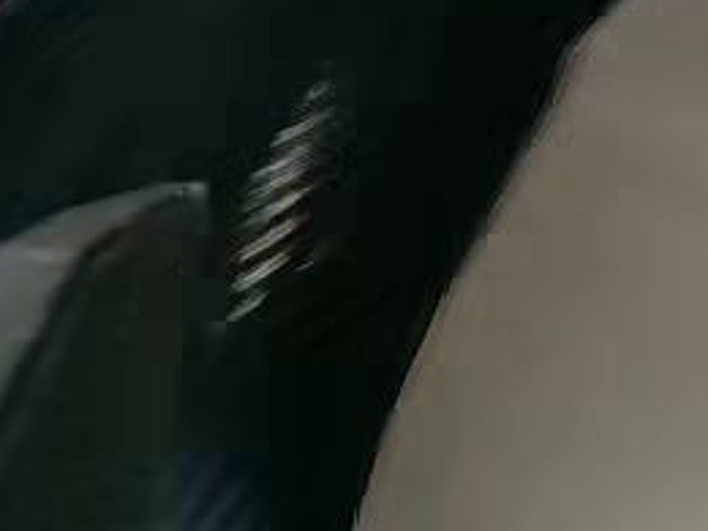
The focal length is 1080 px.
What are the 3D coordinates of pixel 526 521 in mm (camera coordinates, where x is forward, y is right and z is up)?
(153, 24, -35)

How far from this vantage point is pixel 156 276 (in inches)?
3.54

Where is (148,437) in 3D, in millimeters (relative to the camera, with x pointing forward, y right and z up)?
(87, -16, -13)

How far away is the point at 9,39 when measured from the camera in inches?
6.08

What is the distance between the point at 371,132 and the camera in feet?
0.500

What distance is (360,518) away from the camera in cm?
14.6

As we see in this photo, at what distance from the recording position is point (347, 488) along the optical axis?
14.0cm

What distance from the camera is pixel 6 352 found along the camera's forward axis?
0.227 feet

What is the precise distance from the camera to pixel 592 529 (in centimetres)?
15.5

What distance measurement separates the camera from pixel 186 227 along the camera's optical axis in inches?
3.91
